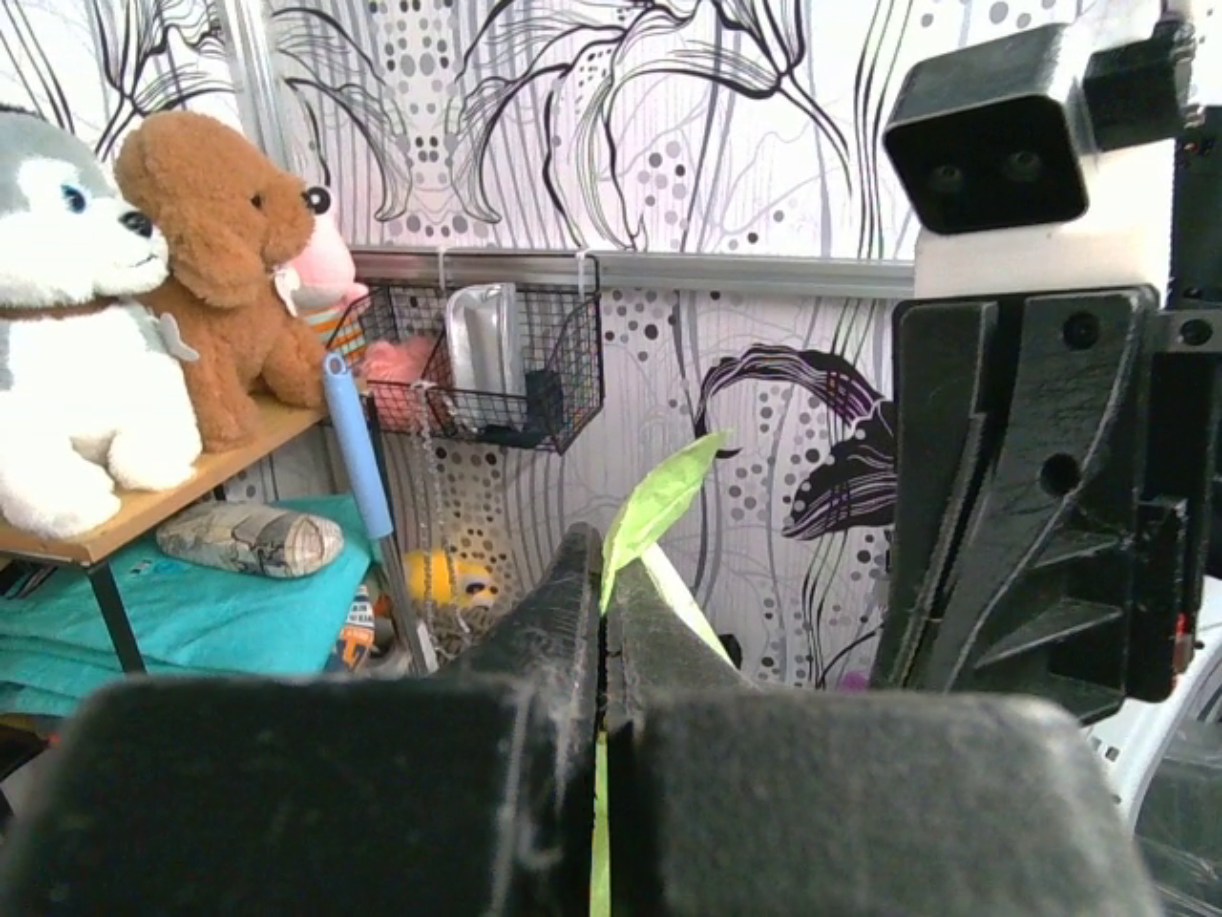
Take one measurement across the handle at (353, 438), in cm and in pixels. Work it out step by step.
Real size ≈ 15.5 cm
Edge pixels: (330, 354), (381, 538)
Size in pixels = √((381 − 330)² + (538 − 354)²) = 191 px
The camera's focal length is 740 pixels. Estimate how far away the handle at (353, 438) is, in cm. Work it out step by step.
Depth = focal length × real size / size in pixels = 740 × 15.5 / 191 = 60.1 cm
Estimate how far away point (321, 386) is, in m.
0.595
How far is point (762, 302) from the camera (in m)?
0.719
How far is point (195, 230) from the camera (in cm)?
46.9
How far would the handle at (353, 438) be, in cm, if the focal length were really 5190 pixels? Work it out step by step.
Depth = focal length × real size / size in pixels = 5190 × 15.5 / 191 = 421.2 cm
